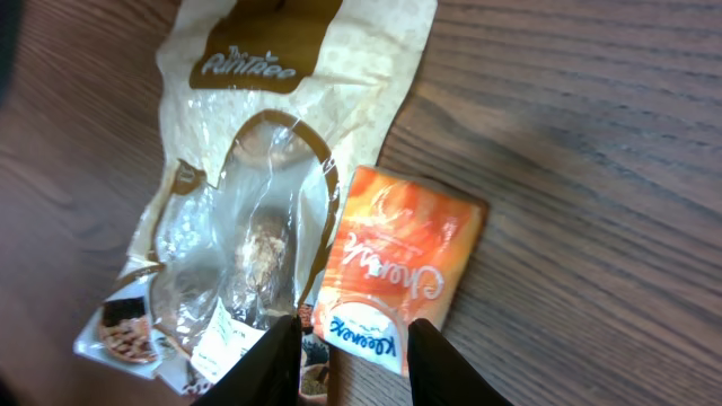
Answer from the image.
If the picture were rotated 90 degrees to the right, would the packet at x=410, y=227 sit above or below the beige PanTree pouch?
1: above 2: below
Answer: 2
With pixel rows counted downward from the top edge, which has the larger row number, the beige PanTree pouch or the packet at x=410, y=227?
1: the packet 2: the beige PanTree pouch
Answer: 1
If a tape measure were stretched from the beige PanTree pouch to the packet at x=410, y=227, which way would it unroll in the image, left or right?
1: right 2: left
Answer: 1
